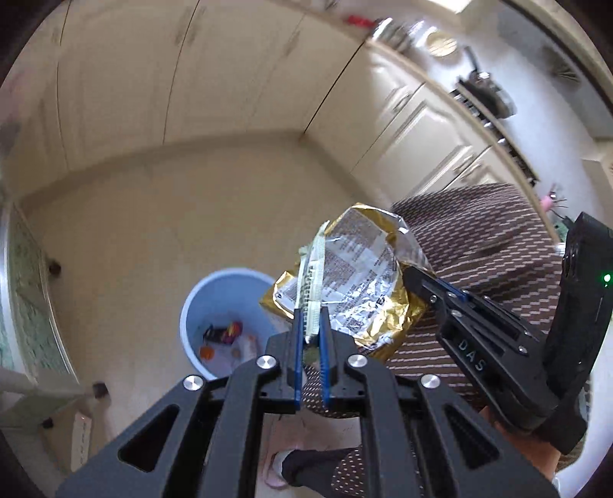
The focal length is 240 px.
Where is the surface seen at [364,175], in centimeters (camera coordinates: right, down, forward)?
(30.0, -43.1, 119.7)

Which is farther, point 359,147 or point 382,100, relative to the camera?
point 359,147

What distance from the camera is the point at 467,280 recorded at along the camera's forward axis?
23.1 cm

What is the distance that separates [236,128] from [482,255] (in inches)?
43.60

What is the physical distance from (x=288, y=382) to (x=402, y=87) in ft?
3.99

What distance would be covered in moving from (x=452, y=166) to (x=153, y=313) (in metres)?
1.26

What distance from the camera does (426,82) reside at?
74.9 cm

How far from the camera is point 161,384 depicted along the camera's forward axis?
1.530ft

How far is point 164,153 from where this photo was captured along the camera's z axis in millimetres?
805

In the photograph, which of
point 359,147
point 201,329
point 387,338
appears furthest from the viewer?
point 359,147

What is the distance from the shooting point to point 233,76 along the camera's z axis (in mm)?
687

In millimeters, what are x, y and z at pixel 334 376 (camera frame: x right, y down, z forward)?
(9, 42, 74)

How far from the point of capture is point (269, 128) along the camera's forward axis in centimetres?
112.7

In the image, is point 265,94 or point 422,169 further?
point 422,169

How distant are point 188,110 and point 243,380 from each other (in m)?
0.99

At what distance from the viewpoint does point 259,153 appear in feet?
3.71

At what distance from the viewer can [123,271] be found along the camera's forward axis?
55.6 centimetres

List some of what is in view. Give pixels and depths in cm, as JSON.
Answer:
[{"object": "thin white wrapper", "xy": [314, 280], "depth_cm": 12.8}, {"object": "tiled floor", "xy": [153, 215], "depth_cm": 69.5}, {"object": "light blue trash bin", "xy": [226, 284], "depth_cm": 48.0}, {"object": "brown dotted cloth", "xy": [479, 245], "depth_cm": 24.4}]
